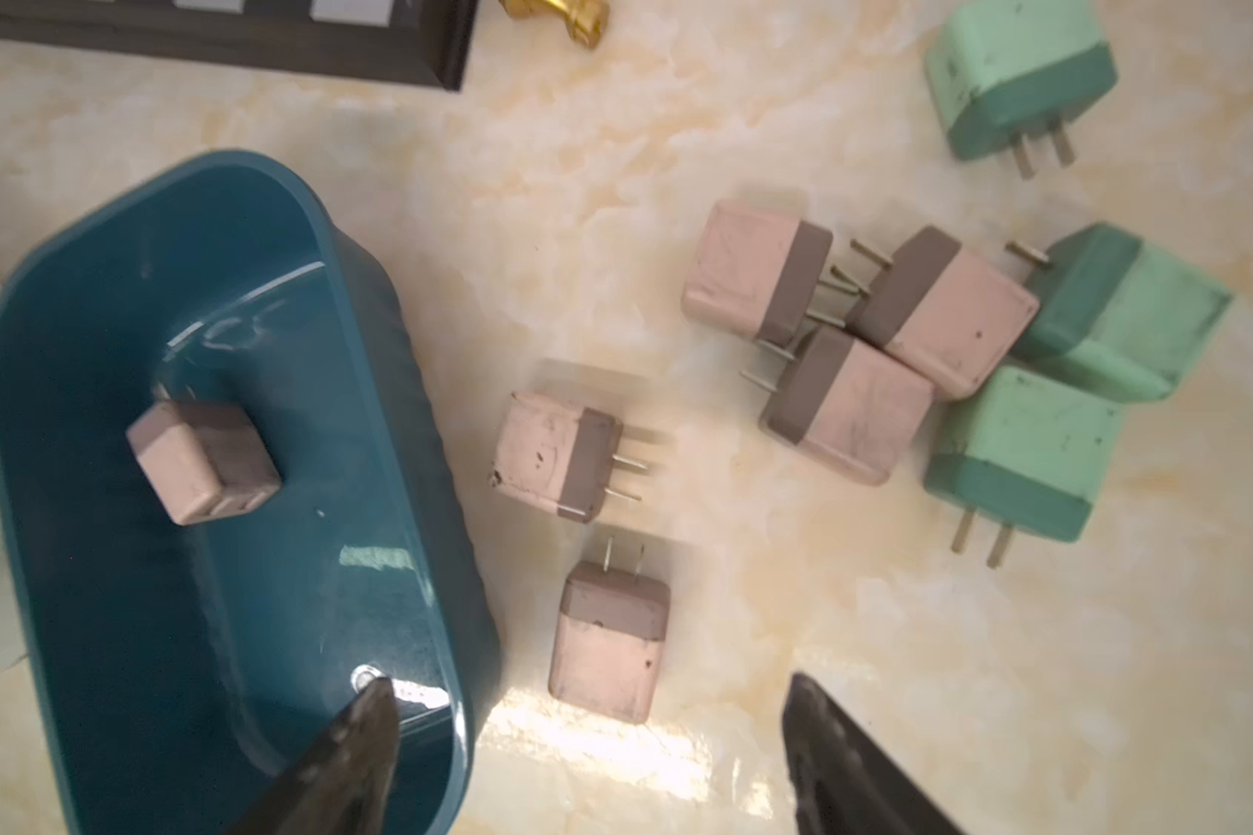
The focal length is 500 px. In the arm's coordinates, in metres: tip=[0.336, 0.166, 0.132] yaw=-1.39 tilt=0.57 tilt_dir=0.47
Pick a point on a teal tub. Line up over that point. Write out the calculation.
Teal tub: at (206, 637)
Spot straight below the gripper: (643, 603)
Error right in the image ≈ -0.215 m
Error up in the image ≈ -0.029 m
Image right, in the arm's axes = (cos(yaw), sin(yaw)) = (cos(-1.39), sin(-1.39)) = (0.180, -0.984)
Image up, in the arm's axes = (-sin(yaw), cos(yaw)) = (0.984, 0.180)
Move = error right × image right + error up × image up = -0.215 × (0.180, -0.984) + (-0.029) × (0.984, 0.180) = (-0.067, 0.206) m
Target = tip + move = (0.336, 0.166) + (-0.067, 0.206) = (0.269, 0.372) m
Distance to move = √((-0.067)² + 0.206²) = 0.217 m
Lined up before the move (within 0.02 m)? 0.217 ≥ 0.02, so no
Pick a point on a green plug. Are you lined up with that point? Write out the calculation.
Green plug: at (1020, 66)
Spot straight below the gripper: (643, 603)
Error right in the image ≈ 0.132 m
Error up in the image ≈ 0.179 m
Image right, in the arm's axes = (cos(yaw), sin(yaw)) = (cos(-1.39), sin(-1.39)) = (0.180, -0.984)
Image up, in the arm's axes = (-sin(yaw), cos(yaw)) = (0.984, 0.180)
Move = error right × image right + error up × image up = 0.132 × (0.180, -0.984) + 0.179 × (0.984, 0.180) = (0.200, -0.098) m
Target = tip + move = (0.336, 0.166) + (0.200, -0.098) = (0.536, 0.068) m
Distance to move = √(0.200² + (-0.098)²) = 0.223 m
Lined up (within 0.02 m)? 0.223 ≥ 0.02, so no
